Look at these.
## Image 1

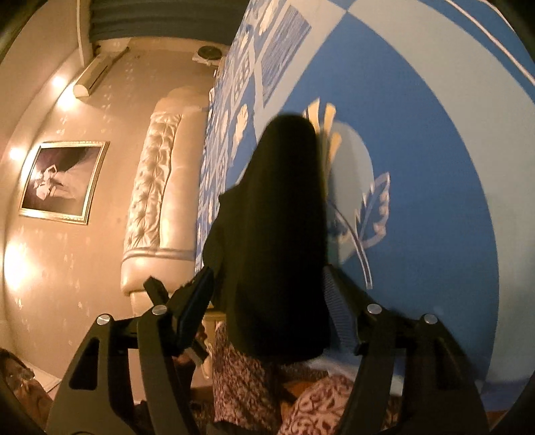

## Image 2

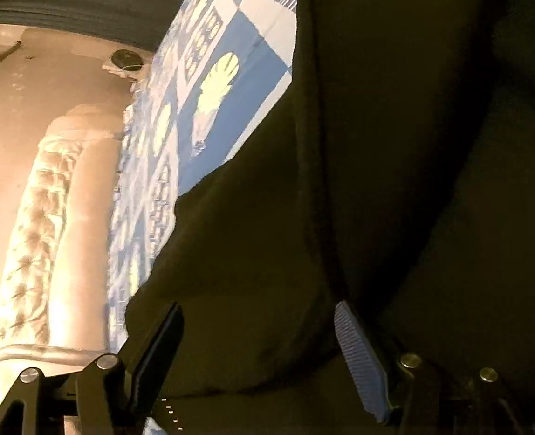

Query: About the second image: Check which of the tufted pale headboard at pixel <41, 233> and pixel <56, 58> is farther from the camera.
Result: pixel <56, 58>
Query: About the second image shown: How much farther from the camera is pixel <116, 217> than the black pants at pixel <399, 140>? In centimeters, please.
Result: 106.6
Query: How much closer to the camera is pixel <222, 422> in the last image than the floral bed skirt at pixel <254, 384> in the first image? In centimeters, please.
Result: 15.3
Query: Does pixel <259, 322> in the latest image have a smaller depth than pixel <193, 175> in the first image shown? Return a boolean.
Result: true
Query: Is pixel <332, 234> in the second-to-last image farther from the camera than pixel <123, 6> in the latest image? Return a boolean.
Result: false
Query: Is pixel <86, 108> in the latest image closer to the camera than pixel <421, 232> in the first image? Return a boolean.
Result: false
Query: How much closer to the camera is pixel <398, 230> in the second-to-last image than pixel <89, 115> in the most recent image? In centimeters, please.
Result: 152.4
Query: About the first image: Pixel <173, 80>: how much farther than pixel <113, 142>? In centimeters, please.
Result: 34.2
